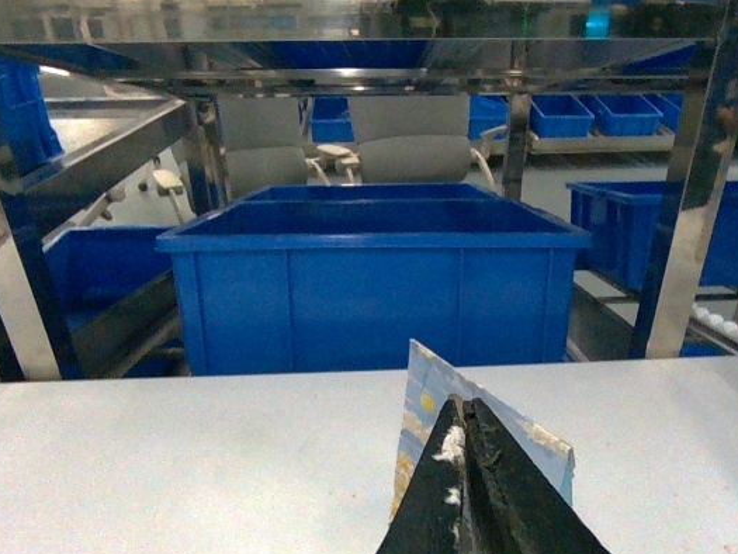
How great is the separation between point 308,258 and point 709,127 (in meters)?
0.40

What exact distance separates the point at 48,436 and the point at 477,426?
53.5 cm

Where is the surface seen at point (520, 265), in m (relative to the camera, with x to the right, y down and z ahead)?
(0.167, -0.013, 0.616)

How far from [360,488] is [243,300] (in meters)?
0.27

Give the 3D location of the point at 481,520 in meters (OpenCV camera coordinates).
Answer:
(0.017, 0.038, 0.085)

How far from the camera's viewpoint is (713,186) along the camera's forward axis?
49.6 cm

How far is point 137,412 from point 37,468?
0.290 feet

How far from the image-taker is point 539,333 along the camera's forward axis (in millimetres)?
642

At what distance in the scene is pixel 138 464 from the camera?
48.1 cm

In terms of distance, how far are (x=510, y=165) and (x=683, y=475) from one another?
2.824 feet

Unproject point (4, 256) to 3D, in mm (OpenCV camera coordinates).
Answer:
(-334, -18, 548)

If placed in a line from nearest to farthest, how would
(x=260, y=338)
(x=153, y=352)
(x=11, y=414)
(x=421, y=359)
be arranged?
(x=421, y=359), (x=11, y=414), (x=260, y=338), (x=153, y=352)

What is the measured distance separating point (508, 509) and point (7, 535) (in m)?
0.47

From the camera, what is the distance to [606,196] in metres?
1.04

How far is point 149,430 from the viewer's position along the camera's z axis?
51.7 cm

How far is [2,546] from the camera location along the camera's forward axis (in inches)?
16.25

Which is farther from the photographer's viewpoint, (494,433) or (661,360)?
(661,360)

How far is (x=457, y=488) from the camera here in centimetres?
7.5

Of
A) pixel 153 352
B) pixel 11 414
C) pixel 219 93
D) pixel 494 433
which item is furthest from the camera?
pixel 219 93

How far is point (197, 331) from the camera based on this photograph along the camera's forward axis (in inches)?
25.30

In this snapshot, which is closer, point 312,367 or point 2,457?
point 2,457

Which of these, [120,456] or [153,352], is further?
[153,352]

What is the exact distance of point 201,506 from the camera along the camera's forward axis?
1.422ft
